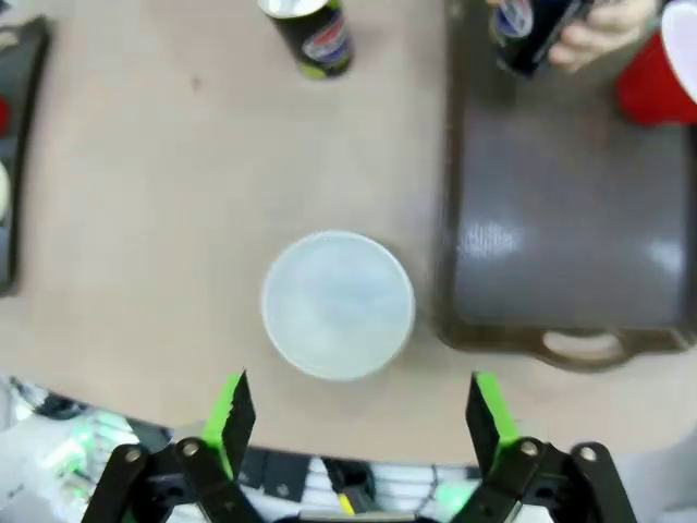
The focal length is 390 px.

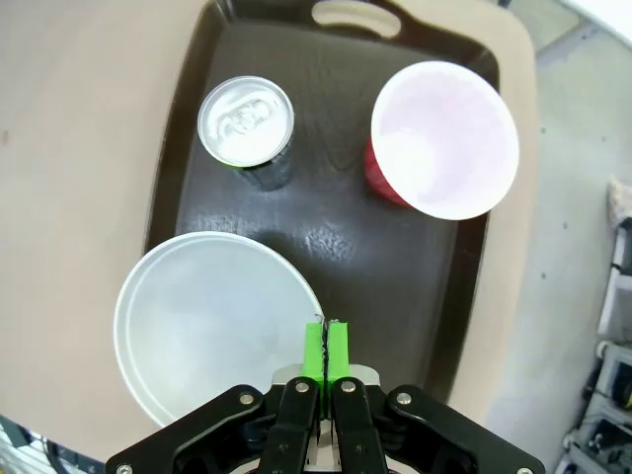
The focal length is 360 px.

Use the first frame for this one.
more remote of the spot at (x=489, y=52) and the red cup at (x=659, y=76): the spot at (x=489, y=52)
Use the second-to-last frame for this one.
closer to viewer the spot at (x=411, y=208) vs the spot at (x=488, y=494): the spot at (x=488, y=494)
